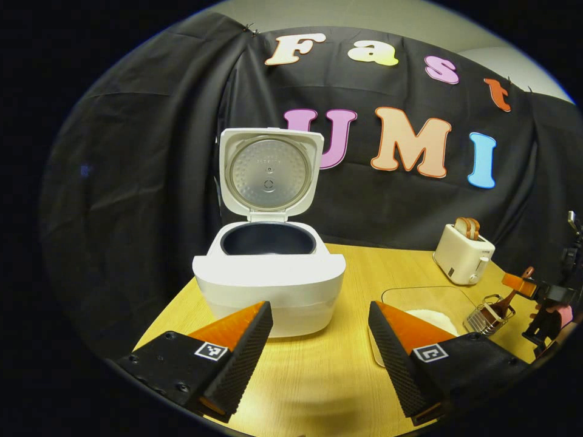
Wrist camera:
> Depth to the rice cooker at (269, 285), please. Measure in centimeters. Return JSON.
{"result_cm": 21.3}
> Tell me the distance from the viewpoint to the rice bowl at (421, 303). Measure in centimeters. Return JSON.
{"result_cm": 34.9}
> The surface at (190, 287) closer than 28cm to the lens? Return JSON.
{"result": false}
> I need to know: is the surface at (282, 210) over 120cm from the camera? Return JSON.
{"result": false}
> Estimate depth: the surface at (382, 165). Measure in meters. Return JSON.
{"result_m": 0.634}
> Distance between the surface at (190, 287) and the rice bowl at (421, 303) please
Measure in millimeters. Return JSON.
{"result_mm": 561}
